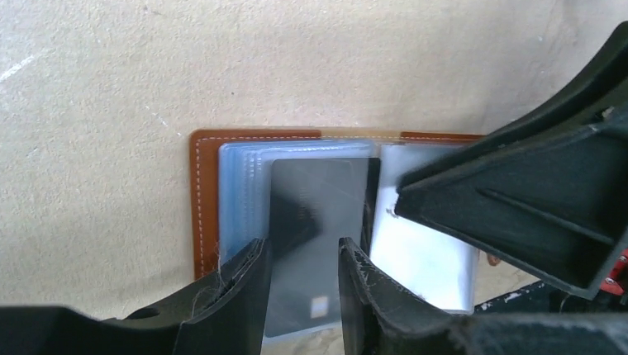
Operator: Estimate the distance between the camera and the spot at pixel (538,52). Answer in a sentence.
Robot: In this image, the depth of the spot at pixel (538,52) is roughly 8.3 in.
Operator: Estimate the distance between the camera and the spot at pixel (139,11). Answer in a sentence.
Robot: In this image, the depth of the spot at pixel (139,11) is roughly 5.0 in.
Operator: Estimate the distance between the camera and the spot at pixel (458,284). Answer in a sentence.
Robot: In this image, the depth of the spot at pixel (458,284) is roughly 8.2 in.
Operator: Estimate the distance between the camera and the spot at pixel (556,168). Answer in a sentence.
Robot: In this image, the depth of the spot at pixel (556,168) is roughly 5.1 in.
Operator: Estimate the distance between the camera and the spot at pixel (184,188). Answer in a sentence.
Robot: In this image, the depth of the spot at pixel (184,188) is roughly 5.8 in.
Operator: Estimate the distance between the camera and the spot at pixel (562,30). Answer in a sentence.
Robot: In this image, the depth of the spot at pixel (562,30) is roughly 8.5 in.
